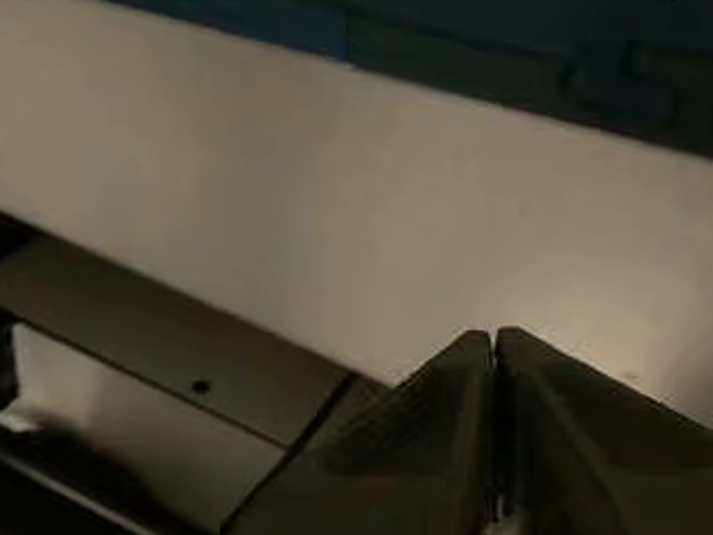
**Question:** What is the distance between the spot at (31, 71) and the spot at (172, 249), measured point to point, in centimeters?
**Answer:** roughly 7.5 centimeters

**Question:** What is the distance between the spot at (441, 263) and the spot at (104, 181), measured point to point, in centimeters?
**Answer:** roughly 12.5 centimeters

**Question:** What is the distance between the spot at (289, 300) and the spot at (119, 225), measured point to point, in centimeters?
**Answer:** roughly 6.9 centimeters

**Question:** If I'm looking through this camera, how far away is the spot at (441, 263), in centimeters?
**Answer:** I'd say 27.6 centimeters.

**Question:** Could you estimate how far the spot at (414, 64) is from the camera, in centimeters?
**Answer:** Close to 15.0 centimeters.

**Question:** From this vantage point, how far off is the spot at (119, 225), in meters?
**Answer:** 0.334 meters, roughly.

